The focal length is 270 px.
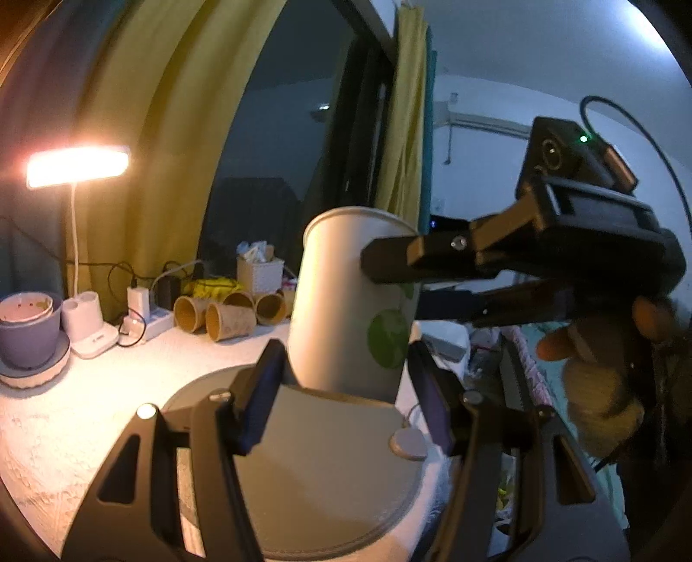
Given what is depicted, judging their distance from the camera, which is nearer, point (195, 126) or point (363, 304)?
point (363, 304)

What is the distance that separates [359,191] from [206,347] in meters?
1.09

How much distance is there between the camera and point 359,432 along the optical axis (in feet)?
0.93

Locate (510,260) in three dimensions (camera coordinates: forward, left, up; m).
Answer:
(0.080, -0.058, 0.007)

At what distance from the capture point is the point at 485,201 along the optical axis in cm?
197.4

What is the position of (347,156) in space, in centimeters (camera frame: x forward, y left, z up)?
(122.0, -1.4, 61.3)

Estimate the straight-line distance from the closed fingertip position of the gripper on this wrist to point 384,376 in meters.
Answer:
0.04

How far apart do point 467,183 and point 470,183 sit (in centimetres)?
3.0

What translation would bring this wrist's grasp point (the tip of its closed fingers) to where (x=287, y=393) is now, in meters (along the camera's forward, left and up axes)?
(0.208, 0.079, -0.124)

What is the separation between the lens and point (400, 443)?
26.0 cm

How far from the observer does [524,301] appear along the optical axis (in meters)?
0.13

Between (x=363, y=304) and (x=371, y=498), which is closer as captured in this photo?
(x=363, y=304)

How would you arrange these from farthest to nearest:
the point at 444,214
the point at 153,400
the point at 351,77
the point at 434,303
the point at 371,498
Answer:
the point at 444,214 → the point at 351,77 → the point at 153,400 → the point at 371,498 → the point at 434,303

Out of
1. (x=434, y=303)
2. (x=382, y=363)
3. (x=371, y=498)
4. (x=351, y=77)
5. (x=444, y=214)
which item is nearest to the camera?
(x=382, y=363)

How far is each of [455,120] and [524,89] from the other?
2.902 ft

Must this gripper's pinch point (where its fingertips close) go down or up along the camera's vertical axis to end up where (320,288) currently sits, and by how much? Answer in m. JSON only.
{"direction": "up", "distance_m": 0.031}

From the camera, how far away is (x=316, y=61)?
0.98m

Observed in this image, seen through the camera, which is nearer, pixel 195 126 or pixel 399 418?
pixel 399 418

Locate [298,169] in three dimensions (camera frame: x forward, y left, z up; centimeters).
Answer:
(113.8, 21.5, 50.7)

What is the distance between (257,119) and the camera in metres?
0.78

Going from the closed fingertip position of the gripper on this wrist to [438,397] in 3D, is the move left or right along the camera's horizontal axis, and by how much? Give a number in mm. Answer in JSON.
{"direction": "right", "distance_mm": 31}

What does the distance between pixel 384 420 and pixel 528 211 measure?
1.065ft

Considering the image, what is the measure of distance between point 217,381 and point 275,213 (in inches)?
33.22

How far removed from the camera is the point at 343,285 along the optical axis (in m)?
0.11

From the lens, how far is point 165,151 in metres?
0.37

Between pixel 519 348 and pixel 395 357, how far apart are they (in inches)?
66.24

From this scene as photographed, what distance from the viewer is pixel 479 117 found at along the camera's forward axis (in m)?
1.79
